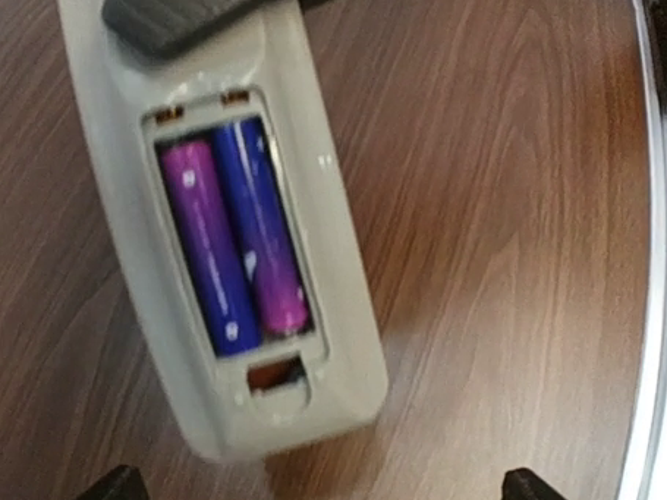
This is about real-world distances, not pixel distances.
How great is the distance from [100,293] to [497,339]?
7.80 inches

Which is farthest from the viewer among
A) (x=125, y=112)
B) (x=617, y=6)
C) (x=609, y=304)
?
(x=617, y=6)

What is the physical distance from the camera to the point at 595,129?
0.28 meters

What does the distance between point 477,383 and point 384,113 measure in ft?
0.52

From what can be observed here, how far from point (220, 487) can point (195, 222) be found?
0.15 metres

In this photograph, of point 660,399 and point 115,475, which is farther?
point 660,399

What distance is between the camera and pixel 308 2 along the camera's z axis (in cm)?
11.2

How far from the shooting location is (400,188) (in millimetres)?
258

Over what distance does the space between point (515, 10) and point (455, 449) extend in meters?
0.30

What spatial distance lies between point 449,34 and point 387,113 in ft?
0.29

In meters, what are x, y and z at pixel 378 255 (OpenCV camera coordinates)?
(0.022, 0.003, 0.242)

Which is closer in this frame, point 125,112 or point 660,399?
point 125,112

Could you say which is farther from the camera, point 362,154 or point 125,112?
point 362,154

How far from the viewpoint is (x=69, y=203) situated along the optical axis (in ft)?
0.83

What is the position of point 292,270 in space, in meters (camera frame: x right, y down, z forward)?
(-0.008, 0.004, 0.094)

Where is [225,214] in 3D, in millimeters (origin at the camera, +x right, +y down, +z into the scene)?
(-21, -7, 92)

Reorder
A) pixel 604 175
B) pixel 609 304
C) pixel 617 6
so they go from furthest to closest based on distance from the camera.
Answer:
pixel 617 6
pixel 604 175
pixel 609 304

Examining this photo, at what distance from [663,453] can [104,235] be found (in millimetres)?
313

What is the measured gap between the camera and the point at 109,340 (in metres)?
0.22

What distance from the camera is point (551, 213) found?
0.25 m

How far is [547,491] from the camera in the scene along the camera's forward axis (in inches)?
3.17

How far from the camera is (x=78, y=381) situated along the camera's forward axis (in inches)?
8.41

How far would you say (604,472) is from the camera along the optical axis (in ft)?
0.64
